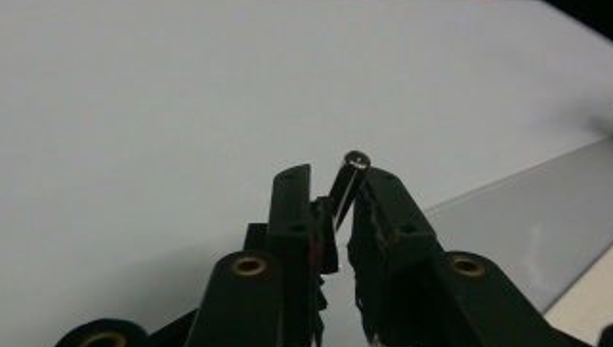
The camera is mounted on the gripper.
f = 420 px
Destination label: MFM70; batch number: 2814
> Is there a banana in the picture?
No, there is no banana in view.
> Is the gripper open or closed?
The gripper is partly open, with a narrow gap between its fingers.
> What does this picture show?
A black robotic gripper with a small, dark, shiny cylindrical object between its fingers, above a plain pale surface.
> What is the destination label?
MFM70
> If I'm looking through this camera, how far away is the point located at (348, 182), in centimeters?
9.8 centimetres
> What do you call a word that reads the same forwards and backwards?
A palindrome
